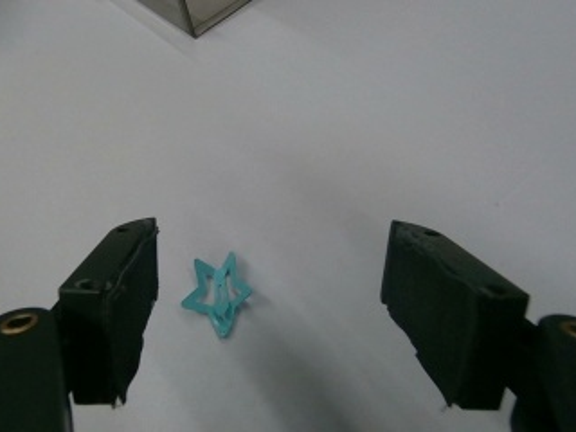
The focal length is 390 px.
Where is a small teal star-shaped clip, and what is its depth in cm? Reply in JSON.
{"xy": [220, 310], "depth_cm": 13.7}
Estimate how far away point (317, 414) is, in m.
0.12
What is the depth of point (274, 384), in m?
0.12
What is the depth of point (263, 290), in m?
0.14
